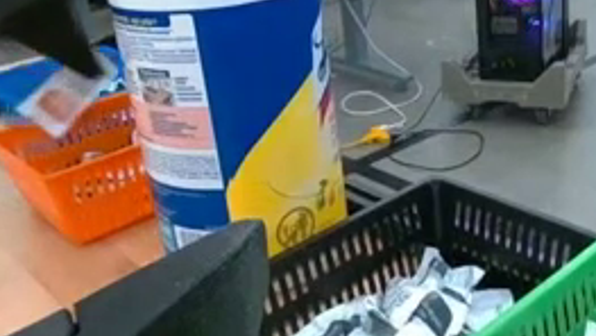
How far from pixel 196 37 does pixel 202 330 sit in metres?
0.281

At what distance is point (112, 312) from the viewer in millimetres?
79

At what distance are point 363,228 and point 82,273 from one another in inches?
7.14

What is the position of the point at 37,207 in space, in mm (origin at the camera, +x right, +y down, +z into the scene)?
(-169, 25, 526)

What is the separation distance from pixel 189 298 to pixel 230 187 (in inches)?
11.78

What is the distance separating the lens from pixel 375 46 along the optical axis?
10.914 ft

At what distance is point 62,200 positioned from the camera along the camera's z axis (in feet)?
1.542

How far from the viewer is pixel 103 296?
0.084 metres

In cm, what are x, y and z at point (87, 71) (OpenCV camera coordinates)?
(-13.4, -6.4, 50.6)

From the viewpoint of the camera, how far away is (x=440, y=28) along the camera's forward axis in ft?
11.275

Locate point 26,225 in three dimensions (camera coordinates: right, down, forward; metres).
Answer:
(-0.177, 0.037, 0.531)

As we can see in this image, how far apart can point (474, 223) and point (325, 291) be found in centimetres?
8.5

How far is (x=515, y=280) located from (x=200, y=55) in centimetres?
18.9

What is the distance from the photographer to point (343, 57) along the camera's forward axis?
324.4 centimetres

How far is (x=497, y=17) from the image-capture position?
7.840 feet

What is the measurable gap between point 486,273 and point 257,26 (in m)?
0.170

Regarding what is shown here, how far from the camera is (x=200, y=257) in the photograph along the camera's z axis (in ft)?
0.304

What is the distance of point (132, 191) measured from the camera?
19.22 inches
